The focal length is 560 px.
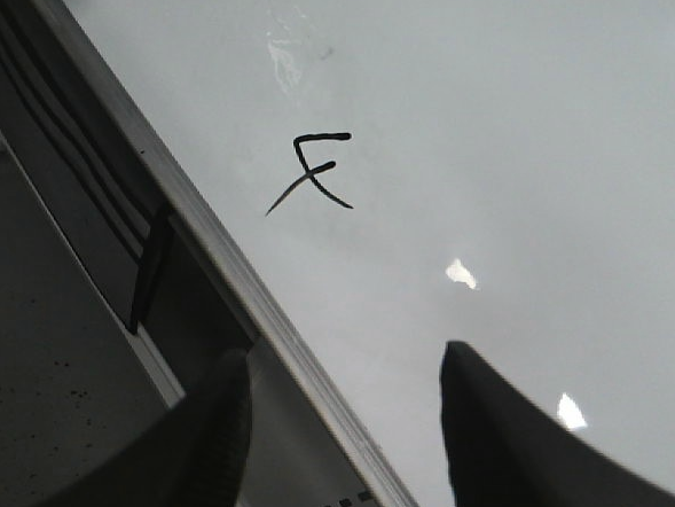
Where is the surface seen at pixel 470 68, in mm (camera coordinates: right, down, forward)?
(76, -106, 317)

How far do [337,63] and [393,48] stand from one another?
36 millimetres

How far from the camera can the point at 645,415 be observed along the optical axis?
288 millimetres

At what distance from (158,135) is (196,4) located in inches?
3.61

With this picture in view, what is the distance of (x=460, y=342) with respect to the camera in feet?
1.023

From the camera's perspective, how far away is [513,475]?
7.5 centimetres

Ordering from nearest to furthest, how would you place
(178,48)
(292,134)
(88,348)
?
(292,134)
(178,48)
(88,348)

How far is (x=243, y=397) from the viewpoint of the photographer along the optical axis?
100 millimetres

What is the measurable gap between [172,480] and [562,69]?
0.980 ft

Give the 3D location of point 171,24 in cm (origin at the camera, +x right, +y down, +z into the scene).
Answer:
(-11.3, -15.6, 38.3)

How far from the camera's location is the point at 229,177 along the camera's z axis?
36.8cm

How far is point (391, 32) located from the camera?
0.333 m

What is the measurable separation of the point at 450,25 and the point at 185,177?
0.195m

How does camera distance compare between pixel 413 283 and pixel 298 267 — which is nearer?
pixel 413 283

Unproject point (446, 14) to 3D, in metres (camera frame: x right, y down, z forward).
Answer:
(0.063, -0.139, 0.321)

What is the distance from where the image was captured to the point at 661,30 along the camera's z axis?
0.284 metres

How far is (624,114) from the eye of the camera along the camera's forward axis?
290 mm

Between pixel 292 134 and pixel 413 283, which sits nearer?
pixel 413 283

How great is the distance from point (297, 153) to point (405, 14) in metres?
0.105

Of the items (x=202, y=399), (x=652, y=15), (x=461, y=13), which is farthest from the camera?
(x=461, y=13)

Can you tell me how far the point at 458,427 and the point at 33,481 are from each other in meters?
1.072

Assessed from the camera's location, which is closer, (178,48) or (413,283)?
(413,283)

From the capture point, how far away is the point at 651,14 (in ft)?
0.935
